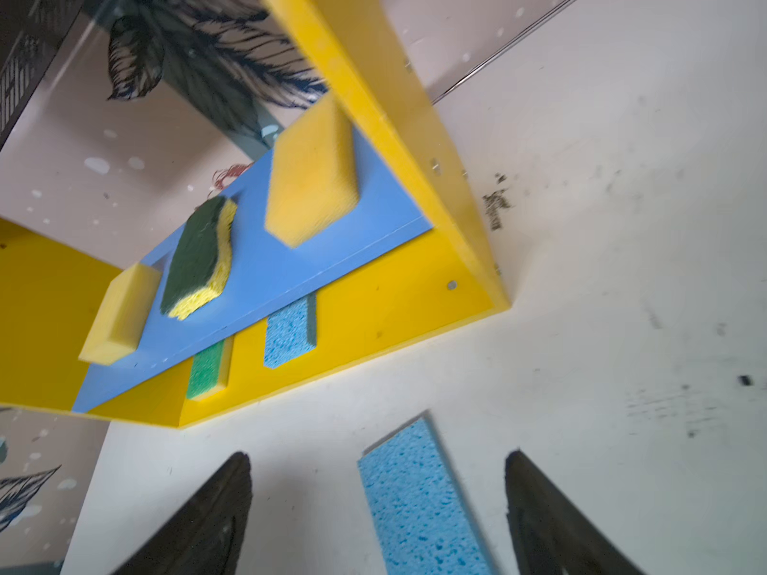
**Question:** If the green sponge near (202, 260) were slid left in the camera's view with the gripper held still, would the two get closer?
**Answer:** no

**Question:** If this photo were rotated 90 degrees counterclockwise, would the blue sponge near (428, 537) be above or below the green sponge near (202, 260)?
**Answer:** above

**Question:** If the photo were rotated 90 degrees clockwise, which would be further right: the blue sponge near (428, 537) or the yellow sponge near (313, 192)?
**Answer:** the yellow sponge

